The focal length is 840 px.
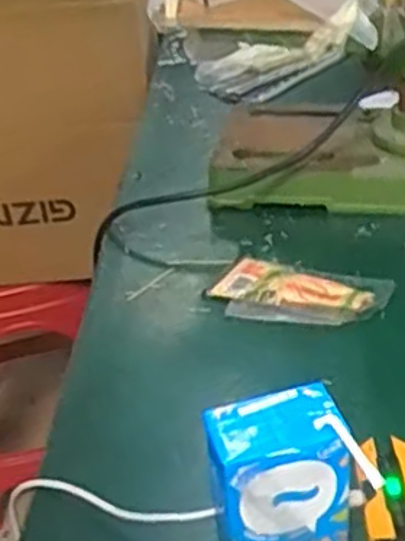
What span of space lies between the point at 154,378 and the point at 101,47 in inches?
25.11

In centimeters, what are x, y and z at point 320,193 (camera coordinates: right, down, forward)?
(11.9, -7.8, 83.7)

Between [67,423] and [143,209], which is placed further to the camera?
[143,209]

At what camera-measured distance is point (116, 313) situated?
72.6cm

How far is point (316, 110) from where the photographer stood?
3.149ft

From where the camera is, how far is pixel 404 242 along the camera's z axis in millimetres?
801

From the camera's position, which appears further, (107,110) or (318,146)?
(107,110)

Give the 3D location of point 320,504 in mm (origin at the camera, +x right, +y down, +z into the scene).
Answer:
(61, 121, 427)

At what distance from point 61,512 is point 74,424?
0.102 m

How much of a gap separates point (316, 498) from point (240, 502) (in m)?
0.042

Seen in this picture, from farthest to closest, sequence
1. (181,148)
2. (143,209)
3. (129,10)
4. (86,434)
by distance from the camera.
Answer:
(129,10) > (181,148) > (143,209) > (86,434)

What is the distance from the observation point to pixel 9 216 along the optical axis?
133.1 centimetres

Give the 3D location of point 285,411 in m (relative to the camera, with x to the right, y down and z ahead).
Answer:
(0.042, 0.072, 0.422)

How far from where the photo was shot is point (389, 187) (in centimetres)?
83.0

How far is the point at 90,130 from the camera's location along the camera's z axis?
1.247 metres

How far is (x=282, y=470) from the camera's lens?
16.01 inches

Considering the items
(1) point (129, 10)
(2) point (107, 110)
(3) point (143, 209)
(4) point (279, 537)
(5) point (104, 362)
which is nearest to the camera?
(4) point (279, 537)

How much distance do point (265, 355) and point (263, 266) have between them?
0.400 feet

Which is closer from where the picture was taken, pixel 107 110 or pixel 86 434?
pixel 86 434

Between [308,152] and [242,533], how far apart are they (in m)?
0.476

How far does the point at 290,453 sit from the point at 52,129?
36.69 inches

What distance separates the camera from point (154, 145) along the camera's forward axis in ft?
3.321

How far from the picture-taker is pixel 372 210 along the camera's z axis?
82.7cm
